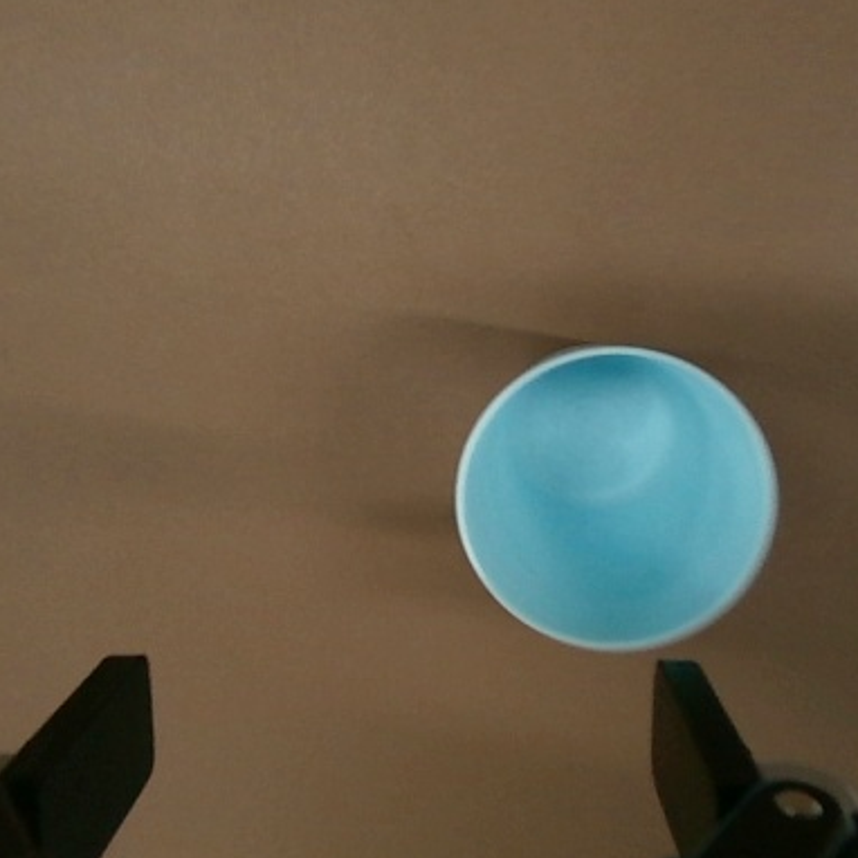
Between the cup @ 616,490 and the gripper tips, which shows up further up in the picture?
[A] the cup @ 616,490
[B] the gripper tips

[A]

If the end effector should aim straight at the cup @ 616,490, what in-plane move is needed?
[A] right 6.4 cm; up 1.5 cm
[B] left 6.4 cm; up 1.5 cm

[A]

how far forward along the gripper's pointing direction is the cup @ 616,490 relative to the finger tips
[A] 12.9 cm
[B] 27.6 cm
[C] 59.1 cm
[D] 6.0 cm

[A]

